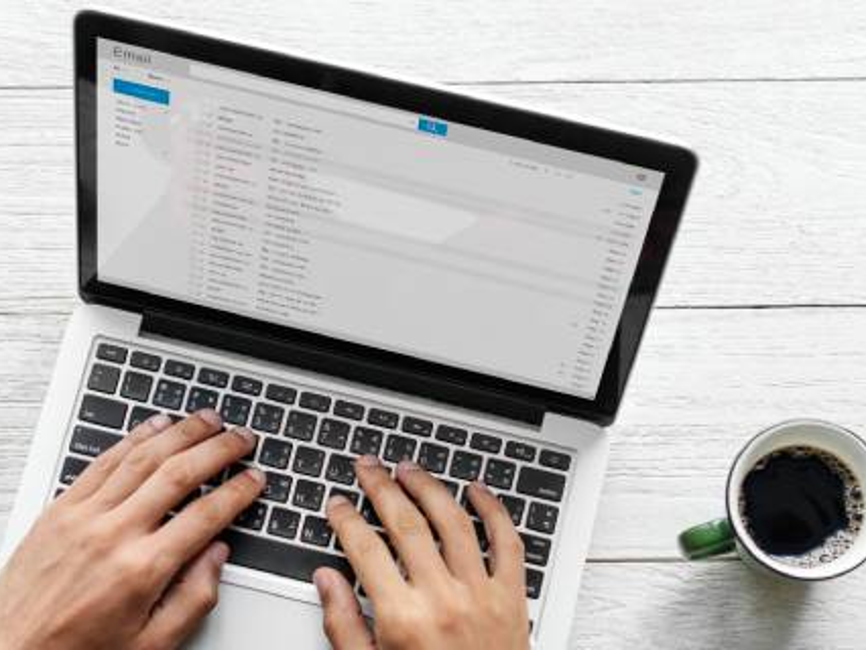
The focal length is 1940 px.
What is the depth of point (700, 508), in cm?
115.2
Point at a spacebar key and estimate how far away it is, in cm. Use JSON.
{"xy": [281, 557], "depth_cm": 107.5}
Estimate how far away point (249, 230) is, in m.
1.037
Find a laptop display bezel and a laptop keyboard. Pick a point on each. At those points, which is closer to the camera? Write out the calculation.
Laptop display bezel: pixel (409, 102), depth ≈ 95.7 cm
Laptop keyboard: pixel (314, 456), depth ≈ 108.7 cm
Compare the depths: 95.7 < 108.7
Closer: laptop display bezel
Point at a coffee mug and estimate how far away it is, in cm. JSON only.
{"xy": [799, 504], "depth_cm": 109.6}
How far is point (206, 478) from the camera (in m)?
1.067
